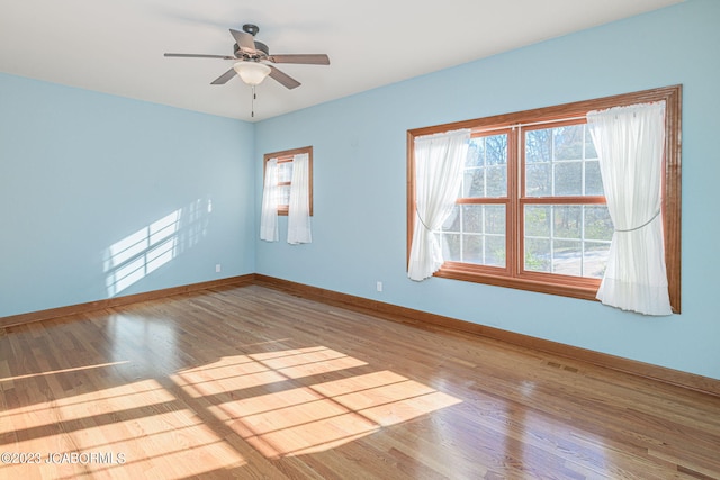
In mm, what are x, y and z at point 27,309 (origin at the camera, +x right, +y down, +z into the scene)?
(-3925, 824, 4352)

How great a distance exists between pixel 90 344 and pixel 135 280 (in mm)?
1727

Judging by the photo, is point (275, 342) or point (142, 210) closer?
point (275, 342)

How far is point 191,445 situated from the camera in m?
2.10

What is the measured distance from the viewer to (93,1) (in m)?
2.73

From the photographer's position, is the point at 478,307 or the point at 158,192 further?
the point at 158,192

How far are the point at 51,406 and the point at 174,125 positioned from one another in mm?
4250

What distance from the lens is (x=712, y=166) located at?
2.64 m

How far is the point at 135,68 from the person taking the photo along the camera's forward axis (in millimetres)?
3977

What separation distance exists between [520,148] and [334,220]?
8.76 ft

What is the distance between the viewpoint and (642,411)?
243cm

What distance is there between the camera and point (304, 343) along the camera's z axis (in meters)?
3.70

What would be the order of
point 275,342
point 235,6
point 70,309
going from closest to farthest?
point 235,6, point 275,342, point 70,309

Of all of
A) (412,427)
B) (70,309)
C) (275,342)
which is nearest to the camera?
(412,427)

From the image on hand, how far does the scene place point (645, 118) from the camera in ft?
9.33

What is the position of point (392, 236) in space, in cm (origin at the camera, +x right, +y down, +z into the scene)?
(40, -4, 461)

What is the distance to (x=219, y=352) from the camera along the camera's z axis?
11.4 feet

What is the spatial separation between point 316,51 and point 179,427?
333cm

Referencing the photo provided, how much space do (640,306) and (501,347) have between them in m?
1.18

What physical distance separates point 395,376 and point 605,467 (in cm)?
144

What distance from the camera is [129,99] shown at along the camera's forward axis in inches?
200

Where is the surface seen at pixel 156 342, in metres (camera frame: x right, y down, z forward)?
(-2.04, 1.03, 3.70)

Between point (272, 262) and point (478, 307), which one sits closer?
point (478, 307)
